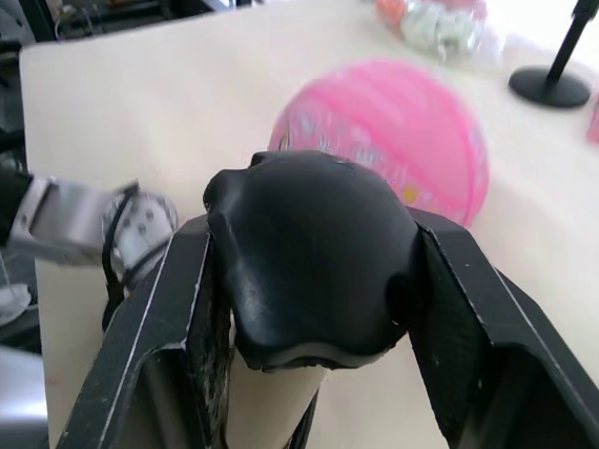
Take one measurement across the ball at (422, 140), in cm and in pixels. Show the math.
Physical span ≈ 14.9 cm
Edges: (300, 91), (488, 167)
Span in pixels = √((488 - 300)² + (167 - 91)²) = 203 px
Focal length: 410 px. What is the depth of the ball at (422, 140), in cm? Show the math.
Distance = focal length · physical span / span in pixels = 410 · 14.9 / 203 = 30.1 cm
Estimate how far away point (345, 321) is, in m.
0.066
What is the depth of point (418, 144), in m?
0.272
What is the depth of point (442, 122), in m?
0.277
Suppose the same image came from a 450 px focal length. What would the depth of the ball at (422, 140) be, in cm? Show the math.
Distance = focal length · physical span / span in pixels = 450 · 14.9 / 203 = 33.0 cm
